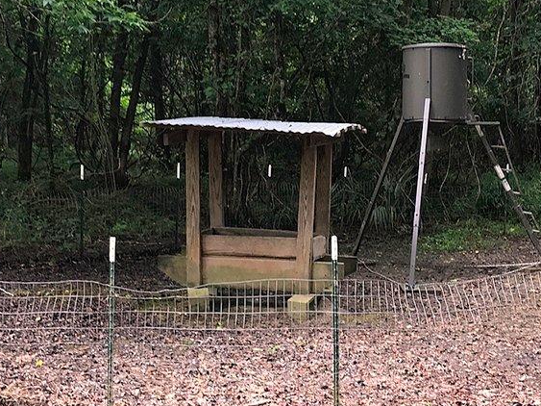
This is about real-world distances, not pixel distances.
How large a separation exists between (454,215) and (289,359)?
694cm

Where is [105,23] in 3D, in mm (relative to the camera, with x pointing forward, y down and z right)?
(10621, -2346, -2153)

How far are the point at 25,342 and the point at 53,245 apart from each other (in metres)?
4.19

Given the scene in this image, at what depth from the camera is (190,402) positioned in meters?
5.07

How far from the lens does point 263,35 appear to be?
36.6ft

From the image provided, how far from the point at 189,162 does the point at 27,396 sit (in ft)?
10.7

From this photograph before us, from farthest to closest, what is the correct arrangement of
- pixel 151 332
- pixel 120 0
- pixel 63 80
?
pixel 63 80, pixel 120 0, pixel 151 332

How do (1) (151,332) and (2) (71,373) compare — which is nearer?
(2) (71,373)

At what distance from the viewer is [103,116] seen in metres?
14.0

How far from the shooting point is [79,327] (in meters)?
6.43

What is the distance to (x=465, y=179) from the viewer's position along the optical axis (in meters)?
12.8

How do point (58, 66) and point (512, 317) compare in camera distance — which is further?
point (58, 66)

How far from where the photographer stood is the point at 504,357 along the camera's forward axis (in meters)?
5.84

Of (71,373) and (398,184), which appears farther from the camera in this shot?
(398,184)

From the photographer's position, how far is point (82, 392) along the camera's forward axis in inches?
209

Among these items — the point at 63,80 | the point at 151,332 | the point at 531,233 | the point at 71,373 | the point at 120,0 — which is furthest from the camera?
the point at 63,80

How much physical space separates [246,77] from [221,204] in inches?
119

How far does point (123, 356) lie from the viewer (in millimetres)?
6178

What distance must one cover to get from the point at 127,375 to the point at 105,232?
19.0ft

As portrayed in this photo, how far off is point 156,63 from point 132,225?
11.6ft

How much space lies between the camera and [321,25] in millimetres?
10933

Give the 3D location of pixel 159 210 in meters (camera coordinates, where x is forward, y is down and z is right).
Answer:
(12.22, 0.11, -1.67)

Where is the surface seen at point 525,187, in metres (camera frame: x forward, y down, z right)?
(12.77, -0.26, 4.11)
